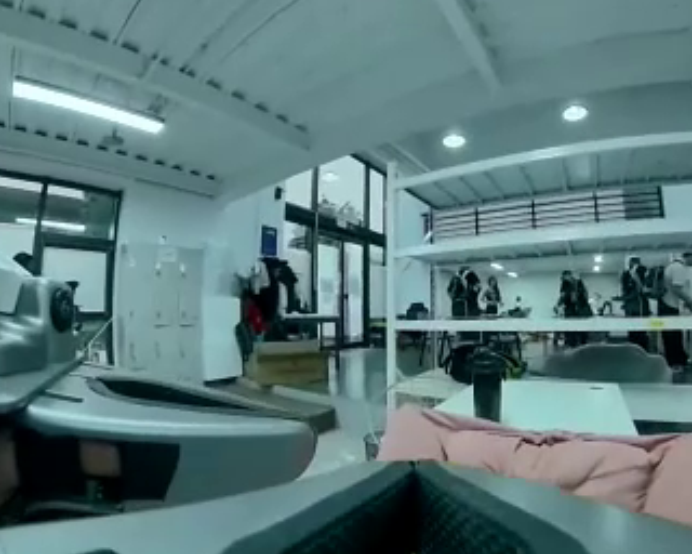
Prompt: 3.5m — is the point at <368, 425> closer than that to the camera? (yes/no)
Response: Yes

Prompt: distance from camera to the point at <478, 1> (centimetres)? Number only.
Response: 157.5

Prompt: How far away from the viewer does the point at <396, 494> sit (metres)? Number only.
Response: 0.089

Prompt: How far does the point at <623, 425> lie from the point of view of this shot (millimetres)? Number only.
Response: 619

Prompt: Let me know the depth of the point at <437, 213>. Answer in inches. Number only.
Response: 95.2

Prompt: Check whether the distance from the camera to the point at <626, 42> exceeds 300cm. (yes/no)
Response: No

